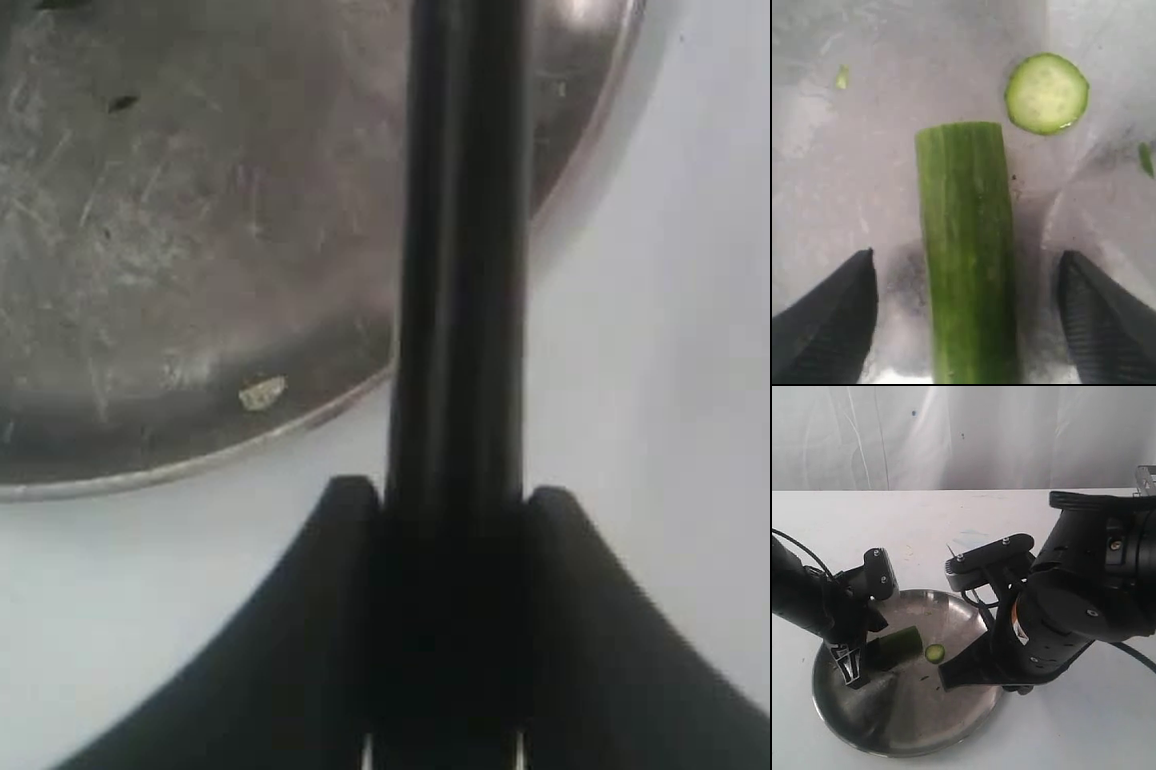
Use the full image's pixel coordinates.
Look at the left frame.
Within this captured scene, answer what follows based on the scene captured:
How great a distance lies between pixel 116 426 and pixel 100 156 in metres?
0.059

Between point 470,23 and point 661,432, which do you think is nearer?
point 470,23

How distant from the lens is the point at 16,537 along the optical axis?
241mm

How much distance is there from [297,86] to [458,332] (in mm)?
129

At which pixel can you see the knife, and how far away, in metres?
(462, 207), 0.112 metres

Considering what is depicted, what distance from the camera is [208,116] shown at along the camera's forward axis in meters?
0.223

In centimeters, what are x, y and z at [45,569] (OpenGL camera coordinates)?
(-7.7, -4.2, -24.1)

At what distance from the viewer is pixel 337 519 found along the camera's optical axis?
11.2 cm

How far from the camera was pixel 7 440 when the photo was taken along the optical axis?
8.70 inches

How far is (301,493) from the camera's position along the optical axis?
9.37 inches

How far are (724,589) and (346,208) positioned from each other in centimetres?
12.6

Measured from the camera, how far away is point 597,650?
0.271ft

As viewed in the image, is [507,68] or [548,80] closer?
[507,68]

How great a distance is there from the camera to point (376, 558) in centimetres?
10.6

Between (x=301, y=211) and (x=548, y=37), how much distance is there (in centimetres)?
7.0

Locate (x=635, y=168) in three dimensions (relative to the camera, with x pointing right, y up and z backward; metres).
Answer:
(0.060, 0.052, -0.237)

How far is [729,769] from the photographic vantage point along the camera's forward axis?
2.57 inches
